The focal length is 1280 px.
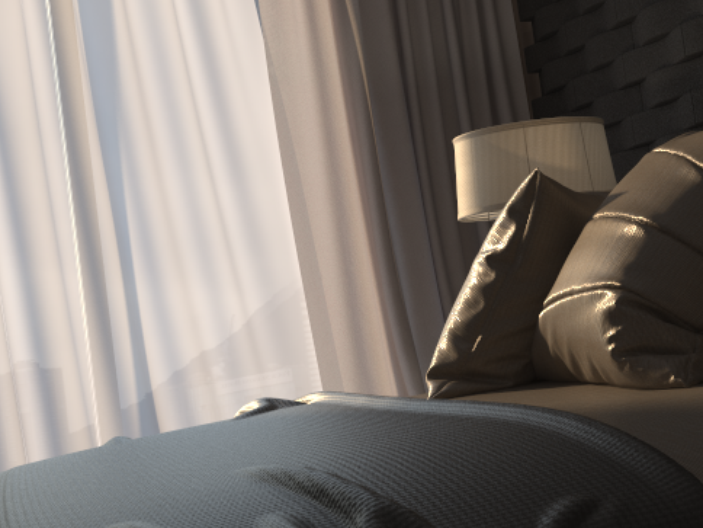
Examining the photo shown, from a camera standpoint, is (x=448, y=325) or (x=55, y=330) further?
(x=55, y=330)

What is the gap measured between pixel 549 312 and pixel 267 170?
8.16 feet

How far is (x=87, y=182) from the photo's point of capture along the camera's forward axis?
4.22 m

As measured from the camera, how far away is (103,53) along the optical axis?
4.34 meters

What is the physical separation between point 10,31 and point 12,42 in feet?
0.12

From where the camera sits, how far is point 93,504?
1476 millimetres

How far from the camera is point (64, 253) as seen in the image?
4.26m

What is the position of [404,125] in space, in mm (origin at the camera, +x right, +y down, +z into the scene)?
(188, -494, 4615)

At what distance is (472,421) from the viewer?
5.10 ft

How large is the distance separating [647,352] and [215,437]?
0.67m

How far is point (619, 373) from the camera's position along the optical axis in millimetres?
1827

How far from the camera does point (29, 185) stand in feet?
13.6

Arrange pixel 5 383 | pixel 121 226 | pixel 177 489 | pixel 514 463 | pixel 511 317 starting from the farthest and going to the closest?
pixel 121 226
pixel 5 383
pixel 511 317
pixel 177 489
pixel 514 463

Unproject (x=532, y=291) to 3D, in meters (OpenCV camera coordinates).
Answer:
(0.32, 0.05, 2.25)

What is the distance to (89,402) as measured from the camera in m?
4.25

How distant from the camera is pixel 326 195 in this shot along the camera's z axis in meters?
4.54

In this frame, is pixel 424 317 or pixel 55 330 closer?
pixel 55 330

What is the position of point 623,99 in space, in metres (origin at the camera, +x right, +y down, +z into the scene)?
(0.87, -0.53, 4.06)

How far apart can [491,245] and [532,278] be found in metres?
0.11

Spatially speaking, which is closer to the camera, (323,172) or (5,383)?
(5,383)

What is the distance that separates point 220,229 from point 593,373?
255cm

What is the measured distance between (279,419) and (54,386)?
2.11 meters

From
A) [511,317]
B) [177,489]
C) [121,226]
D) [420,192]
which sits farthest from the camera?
[420,192]
